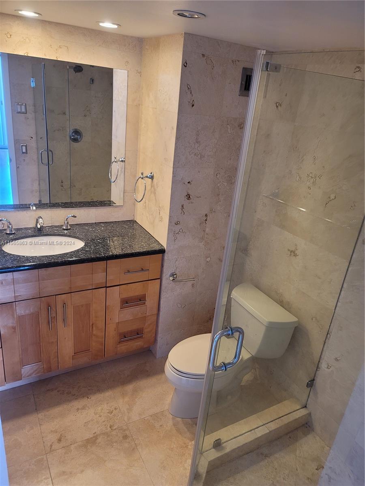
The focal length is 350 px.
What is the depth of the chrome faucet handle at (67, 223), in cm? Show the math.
Edges: (72, 214), (64, 230)
Physical size ≈ 12.7 cm
Apparent size = √((72 − 64)² + (230 − 214)²) = 18 px
Distance from the camera = focal length × physical size / apparent size = 350 × 12.7 / 18 = 246.9 cm
